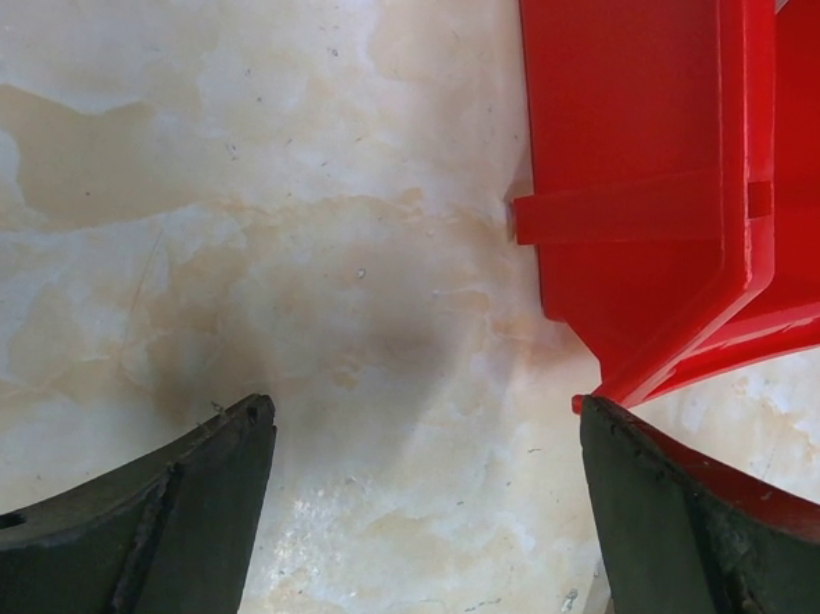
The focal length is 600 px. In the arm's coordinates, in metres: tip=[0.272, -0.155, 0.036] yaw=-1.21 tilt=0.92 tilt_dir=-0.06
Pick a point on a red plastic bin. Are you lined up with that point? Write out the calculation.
Red plastic bin: pixel (711, 276)
Where the gripper would land if it went straight down: (384, 396)
Gap right in the image ≈ 0.047 m
Gap up in the image ≈ 0.032 m
Image right, in the arm's axes = (cos(yaw), sin(yaw)) = (cos(-1.21), sin(-1.21)) = (0.353, -0.936)
Image up, in the arm's axes = (-sin(yaw), cos(yaw)) = (0.936, 0.353)
Move = gap right × image right + gap up × image up = 0.047 × (0.353, -0.936) + 0.032 × (0.936, 0.353) = (0.047, -0.033) m
New position = tip + move = (0.272, -0.155) + (0.047, -0.033) = (0.319, -0.188) m
Distance to move = √(0.047² + (-0.033)²) = 0.057 m
Lined up (within 0.02 m)? 0.057 ≥ 0.02, so no
